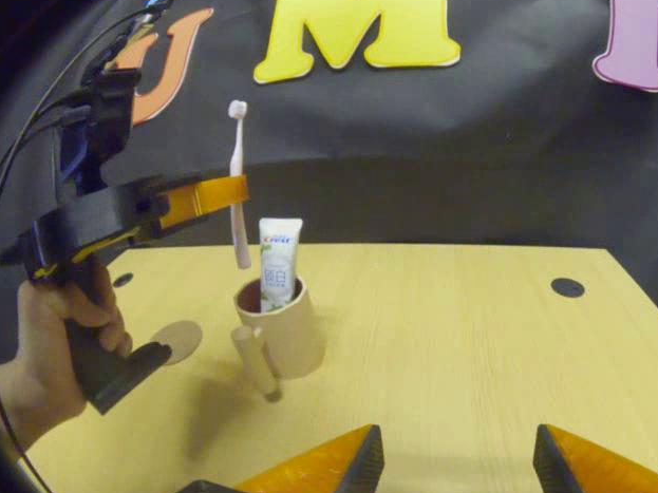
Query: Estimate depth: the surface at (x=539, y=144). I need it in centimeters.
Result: 43.6 centimeters
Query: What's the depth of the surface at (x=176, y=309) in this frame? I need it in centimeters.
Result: 52.5 centimeters
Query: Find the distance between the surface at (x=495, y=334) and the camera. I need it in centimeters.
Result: 35.2 centimeters
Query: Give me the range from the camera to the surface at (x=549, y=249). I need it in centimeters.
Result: 51.9 centimeters
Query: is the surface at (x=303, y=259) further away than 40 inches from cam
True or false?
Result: false
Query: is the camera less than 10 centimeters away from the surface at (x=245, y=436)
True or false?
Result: false
